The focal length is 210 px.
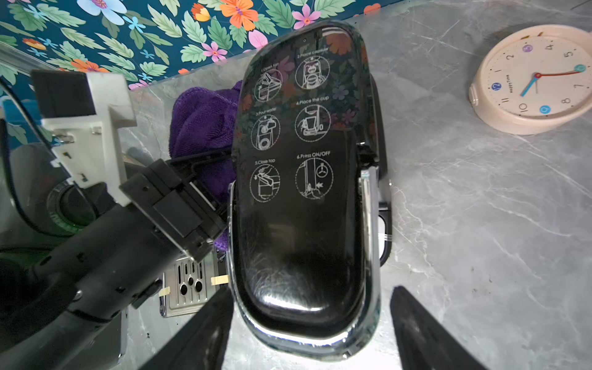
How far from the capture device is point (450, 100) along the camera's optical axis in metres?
0.32

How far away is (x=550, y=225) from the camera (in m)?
0.25

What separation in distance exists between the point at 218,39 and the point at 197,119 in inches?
16.20

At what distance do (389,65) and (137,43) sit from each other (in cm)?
57.9

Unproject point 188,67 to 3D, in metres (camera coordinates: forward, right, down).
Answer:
(0.565, -0.320, -0.287)

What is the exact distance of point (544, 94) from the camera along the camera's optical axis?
0.25 meters

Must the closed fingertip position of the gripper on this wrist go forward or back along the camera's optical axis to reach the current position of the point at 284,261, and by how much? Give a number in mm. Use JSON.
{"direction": "forward", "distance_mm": 20}

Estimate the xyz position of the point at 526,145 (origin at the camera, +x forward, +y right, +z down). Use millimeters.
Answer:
(277, 294, -43)

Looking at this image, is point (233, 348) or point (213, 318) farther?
point (233, 348)

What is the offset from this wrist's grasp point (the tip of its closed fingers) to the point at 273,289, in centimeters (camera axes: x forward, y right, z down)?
(1.9, -1.8, 0.5)

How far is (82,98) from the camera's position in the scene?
0.429 feet

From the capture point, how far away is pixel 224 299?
0.09 metres

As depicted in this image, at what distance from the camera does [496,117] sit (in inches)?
10.89

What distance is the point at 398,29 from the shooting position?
1.228 feet

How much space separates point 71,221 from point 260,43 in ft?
1.51

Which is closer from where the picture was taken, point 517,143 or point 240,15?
point 517,143

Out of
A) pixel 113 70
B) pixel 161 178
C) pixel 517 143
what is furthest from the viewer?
pixel 113 70

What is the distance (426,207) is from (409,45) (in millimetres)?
261

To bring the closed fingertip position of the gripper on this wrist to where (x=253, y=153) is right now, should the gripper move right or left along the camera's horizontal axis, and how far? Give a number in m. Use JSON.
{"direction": "left", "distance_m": 0.034}

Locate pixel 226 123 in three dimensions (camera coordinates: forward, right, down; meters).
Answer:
(0.188, -0.072, -0.048)

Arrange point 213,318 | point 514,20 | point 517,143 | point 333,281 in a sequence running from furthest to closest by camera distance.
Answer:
point 514,20, point 517,143, point 333,281, point 213,318

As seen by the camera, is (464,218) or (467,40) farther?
(467,40)

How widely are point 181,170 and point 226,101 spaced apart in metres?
0.07

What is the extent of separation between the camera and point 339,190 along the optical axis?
0.11 meters

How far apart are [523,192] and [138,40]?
0.78m

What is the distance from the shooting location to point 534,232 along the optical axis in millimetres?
258

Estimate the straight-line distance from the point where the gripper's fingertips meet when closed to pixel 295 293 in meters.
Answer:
0.02
